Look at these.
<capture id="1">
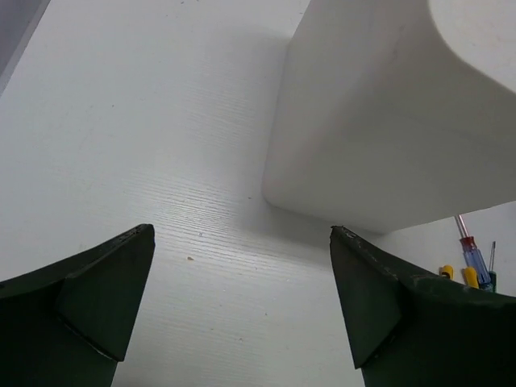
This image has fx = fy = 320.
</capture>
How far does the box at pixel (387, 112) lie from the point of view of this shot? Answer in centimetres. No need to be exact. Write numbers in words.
nineteen centimetres

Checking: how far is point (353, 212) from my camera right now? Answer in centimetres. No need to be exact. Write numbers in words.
thirty-six centimetres

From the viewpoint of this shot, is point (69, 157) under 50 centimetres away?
yes

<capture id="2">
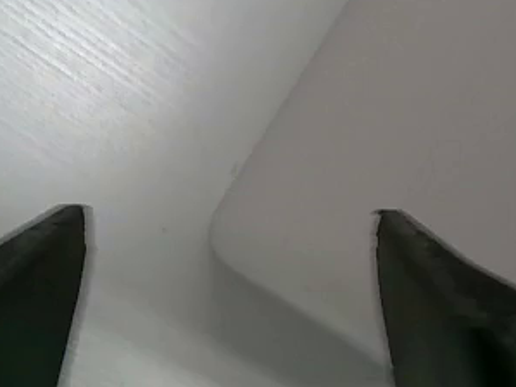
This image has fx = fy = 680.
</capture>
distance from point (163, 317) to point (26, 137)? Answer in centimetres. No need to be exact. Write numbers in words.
twelve centimetres

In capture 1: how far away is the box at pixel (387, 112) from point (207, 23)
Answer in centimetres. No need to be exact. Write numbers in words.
thirty-six centimetres

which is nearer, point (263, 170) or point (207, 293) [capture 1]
point (207, 293)

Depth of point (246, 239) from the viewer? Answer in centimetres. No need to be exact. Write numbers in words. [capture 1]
thirty-eight centimetres

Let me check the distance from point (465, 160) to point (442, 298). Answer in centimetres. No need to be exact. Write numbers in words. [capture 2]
fifteen centimetres

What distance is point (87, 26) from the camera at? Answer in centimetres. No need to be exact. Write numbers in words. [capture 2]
thirty-five centimetres

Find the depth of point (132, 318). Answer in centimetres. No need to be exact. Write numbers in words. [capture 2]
thirty-eight centimetres

